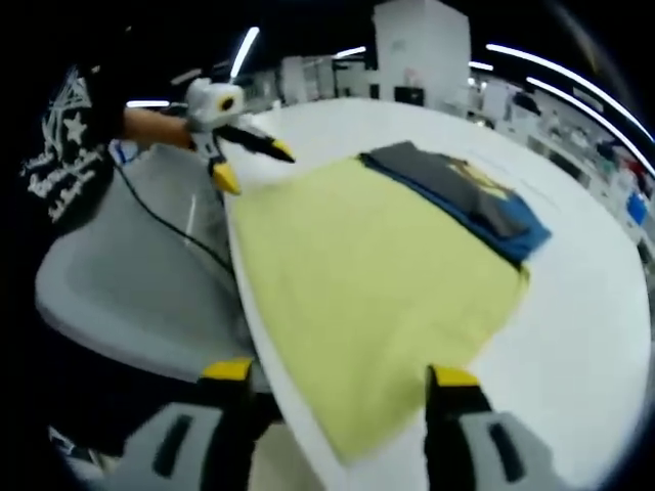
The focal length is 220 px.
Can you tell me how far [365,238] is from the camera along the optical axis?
0.220 meters

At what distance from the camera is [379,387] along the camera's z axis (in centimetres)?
12.4

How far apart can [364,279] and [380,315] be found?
3.7 centimetres

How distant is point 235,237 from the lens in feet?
0.813

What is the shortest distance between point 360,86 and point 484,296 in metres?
5.559

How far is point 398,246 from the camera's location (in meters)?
0.210

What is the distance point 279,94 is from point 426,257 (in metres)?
5.575

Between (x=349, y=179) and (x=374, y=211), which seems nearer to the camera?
(x=374, y=211)

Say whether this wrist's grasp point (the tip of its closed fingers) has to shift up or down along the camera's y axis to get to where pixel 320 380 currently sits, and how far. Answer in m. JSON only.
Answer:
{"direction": "down", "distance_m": 0.023}

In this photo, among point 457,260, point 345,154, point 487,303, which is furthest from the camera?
point 345,154

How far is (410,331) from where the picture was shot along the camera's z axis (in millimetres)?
149

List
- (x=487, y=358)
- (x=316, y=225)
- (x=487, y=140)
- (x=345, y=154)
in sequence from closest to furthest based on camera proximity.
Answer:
(x=487, y=358) → (x=316, y=225) → (x=345, y=154) → (x=487, y=140)

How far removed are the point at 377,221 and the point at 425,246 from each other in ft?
0.204

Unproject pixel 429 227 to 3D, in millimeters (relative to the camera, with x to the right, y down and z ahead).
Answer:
(105, -41, 225)

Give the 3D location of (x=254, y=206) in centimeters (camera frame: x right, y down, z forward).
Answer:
(-11.9, -8.4, 28.9)

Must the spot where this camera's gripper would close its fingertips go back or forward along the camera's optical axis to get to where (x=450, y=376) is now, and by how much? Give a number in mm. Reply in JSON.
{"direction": "back", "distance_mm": 42}

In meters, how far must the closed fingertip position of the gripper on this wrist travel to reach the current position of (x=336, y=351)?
0.021

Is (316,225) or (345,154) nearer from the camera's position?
(316,225)

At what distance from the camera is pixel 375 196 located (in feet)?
0.897

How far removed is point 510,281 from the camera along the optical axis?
16.5 cm

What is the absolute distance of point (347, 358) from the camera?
0.140 metres

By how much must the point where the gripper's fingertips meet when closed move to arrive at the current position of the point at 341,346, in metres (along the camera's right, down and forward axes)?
(-0.008, 0.004, 0.019)

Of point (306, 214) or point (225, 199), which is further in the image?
point (225, 199)

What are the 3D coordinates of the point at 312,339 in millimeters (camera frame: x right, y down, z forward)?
(-17, 56, 152)

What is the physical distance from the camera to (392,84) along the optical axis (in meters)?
2.066

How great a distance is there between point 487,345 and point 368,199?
0.217 metres

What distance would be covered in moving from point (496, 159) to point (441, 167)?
27.6 centimetres
